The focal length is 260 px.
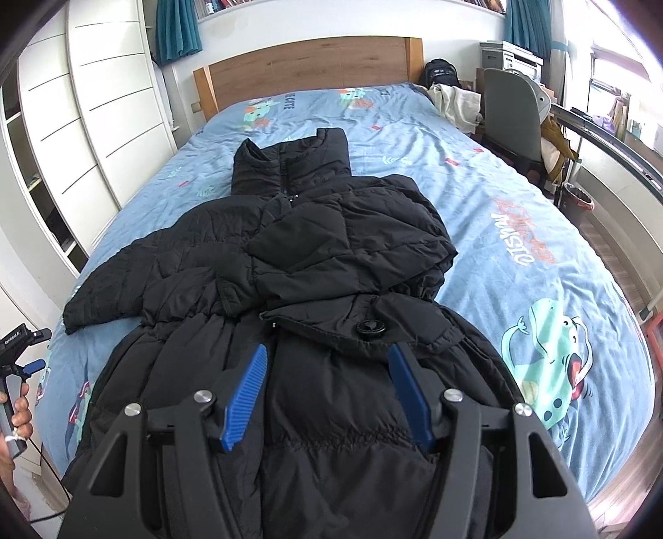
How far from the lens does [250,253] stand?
339 mm

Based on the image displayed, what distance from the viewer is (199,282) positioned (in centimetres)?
32.7

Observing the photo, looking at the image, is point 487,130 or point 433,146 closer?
point 433,146

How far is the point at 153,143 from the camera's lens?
3.890 feet

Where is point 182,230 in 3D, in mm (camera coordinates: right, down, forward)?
(-295, -99, 448)

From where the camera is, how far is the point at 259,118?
3.775ft

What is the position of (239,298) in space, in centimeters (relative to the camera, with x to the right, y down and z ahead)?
(-10.9, 2.4, 30.0)

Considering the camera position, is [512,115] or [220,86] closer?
[512,115]

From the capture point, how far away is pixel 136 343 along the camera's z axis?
0.27 meters

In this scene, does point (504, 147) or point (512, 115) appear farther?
point (504, 147)

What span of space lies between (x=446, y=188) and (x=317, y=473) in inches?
22.88

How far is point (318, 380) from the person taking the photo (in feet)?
0.68

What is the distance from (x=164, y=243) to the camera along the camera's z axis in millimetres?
431

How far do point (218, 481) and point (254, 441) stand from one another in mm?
175

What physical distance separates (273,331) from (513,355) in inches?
11.57

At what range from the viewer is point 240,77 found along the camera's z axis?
125.3 cm

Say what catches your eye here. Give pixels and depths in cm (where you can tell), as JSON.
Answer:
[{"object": "bin", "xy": [576, 199]}, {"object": "long black puffer coat", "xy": [323, 265], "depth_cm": 29.2}, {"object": "grey chair", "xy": [514, 116], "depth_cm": 81.1}, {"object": "wooden headboard", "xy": [307, 71], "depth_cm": 125.2}, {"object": "black button", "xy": [370, 328], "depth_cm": 23.0}, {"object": "bed", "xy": [539, 232], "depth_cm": 38.5}]

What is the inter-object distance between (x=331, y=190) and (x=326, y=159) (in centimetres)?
12.6
